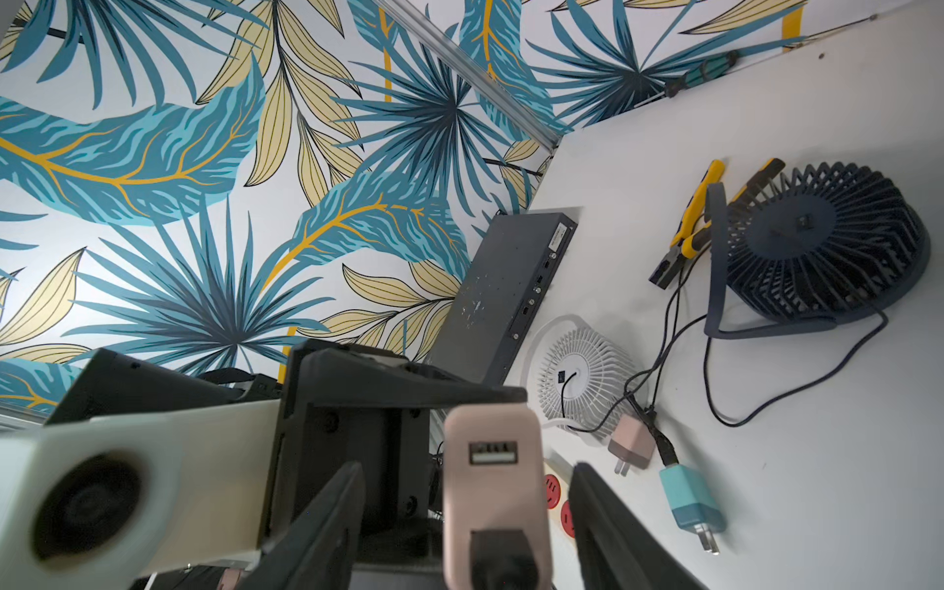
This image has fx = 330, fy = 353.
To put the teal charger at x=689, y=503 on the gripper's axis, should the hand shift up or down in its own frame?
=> You'd move down.
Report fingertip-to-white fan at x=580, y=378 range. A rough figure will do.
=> About 357mm from the white fan at x=580, y=378.
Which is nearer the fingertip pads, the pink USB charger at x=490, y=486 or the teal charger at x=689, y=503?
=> The pink USB charger is the closer one.
